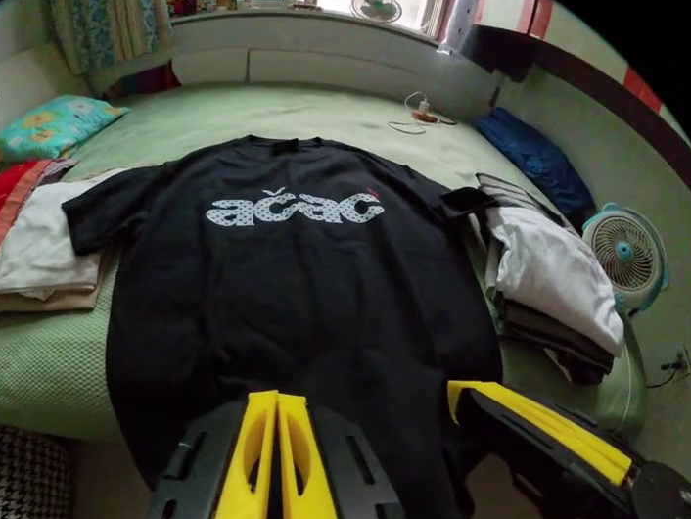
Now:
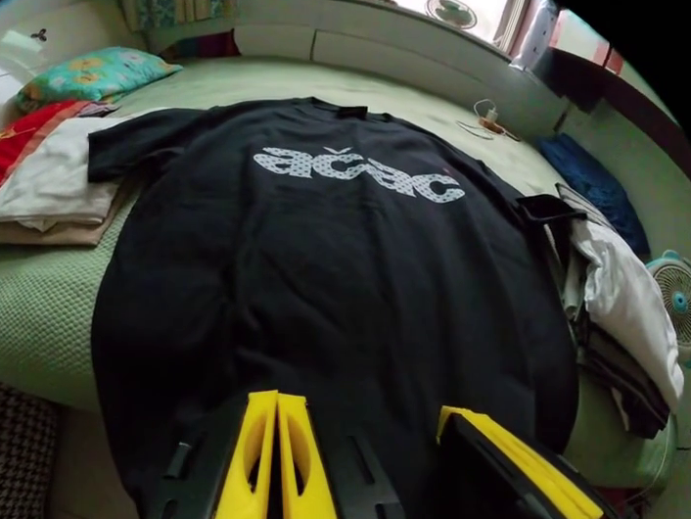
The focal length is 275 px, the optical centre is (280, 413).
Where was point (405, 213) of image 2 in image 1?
[333, 241]
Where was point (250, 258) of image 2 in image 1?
[216, 307]
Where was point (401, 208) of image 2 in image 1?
[329, 236]
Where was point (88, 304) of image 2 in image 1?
[99, 358]
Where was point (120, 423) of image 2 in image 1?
[141, 443]
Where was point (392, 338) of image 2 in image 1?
[327, 349]
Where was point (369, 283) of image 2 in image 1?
[306, 311]
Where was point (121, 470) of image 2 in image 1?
[147, 478]
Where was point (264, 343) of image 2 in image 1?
[236, 369]
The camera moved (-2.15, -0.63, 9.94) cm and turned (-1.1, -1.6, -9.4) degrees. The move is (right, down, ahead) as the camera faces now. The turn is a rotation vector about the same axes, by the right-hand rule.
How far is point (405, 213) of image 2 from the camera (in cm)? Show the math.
Same point in image 1: (333, 241)
Lens distortion: too large to triangulate
Estimated depth ≈ 27.6 cm
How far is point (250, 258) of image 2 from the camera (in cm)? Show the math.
Same point in image 1: (216, 307)
Lens distortion: too large to triangulate
Estimated depth ≈ 25.1 cm
